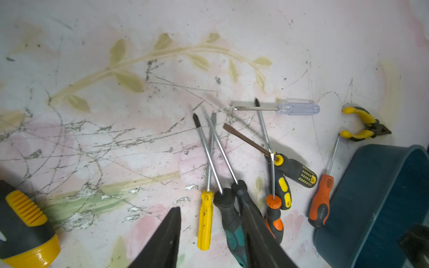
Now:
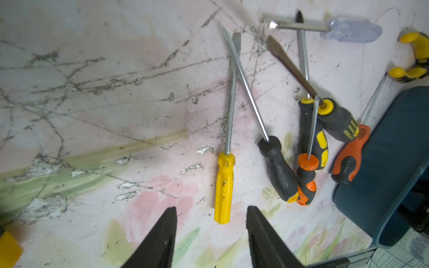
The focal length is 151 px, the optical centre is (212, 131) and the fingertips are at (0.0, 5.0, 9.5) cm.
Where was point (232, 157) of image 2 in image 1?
[210, 193]
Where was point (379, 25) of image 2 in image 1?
[318, 104]
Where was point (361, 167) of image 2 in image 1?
[331, 212]
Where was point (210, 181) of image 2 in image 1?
[195, 212]
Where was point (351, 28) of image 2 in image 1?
[293, 107]
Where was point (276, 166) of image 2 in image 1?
[244, 203]
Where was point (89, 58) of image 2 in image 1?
[127, 128]
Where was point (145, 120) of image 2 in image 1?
[152, 164]
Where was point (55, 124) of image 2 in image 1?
[100, 165]
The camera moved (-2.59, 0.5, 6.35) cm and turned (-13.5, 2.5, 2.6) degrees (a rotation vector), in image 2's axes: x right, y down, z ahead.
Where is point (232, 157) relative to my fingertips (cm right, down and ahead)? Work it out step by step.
Match in image 1: (210, 193)
Lens distortion: small
Corrected for the turn = (210, 193) rotated by (13.5, -2.5, -2.6) degrees = (206, 155)
Parallax in x = 206 − 232 = -26 px
Pixels from centre = 206 − 212 = -6 px
Depth = (focal length × move right − pixels from centre × move ahead) / parallax = (151 × (-2.59) − (-6) × 6.35) / (-26) = (-391.09 − (-38.1)) / (-26) = -352.99 / (-26) = 13.6 cm
Right of the camera = (x − centre x) × depth / focal length = (232 − 212) × 13.6 / 151 = 1.8 cm
Down from the camera = (y − centre y) × depth / focal length = (157 − 131) × 13.6 / 151 = 2.3 cm
From the fingertips = (right, down, depth) − fingertips = (1.8, 2.3, 13.6) − (0.0, 5.0, 9.5) = (1.8, -2.7, 4.1) cm
If I closed now, would that point be between the fingertips? no
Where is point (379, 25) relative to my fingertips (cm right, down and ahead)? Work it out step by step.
Match in image 1: (318, 104)
Lens distortion: small
Corrected for the turn = (318, 104) rotated by (13.5, -2.5, -2.6) degrees = (314, 61)
Parallax in x = 314 − 379 = -65 px
Pixels from centre = 314 − 212 = 102 px
Depth = (focal length × move right − pixels from centre × move ahead) / parallax = (151 × (-2.59) − 102 × 6.35) / (-65) = (-391.09 − 647.7) / (-65) = -1038.79 / (-65) = 16.0 cm
Right of the camera ≈ 17.9 cm
Down from the camera ≈ -10.6 cm
From the fingertips = (right, down, depth) − fingertips = (17.9, -10.6, 16.0) − (0.0, 5.0, 9.5) = (17.9, -15.6, 6.5) cm
If I closed now, would that point be between the fingertips? no
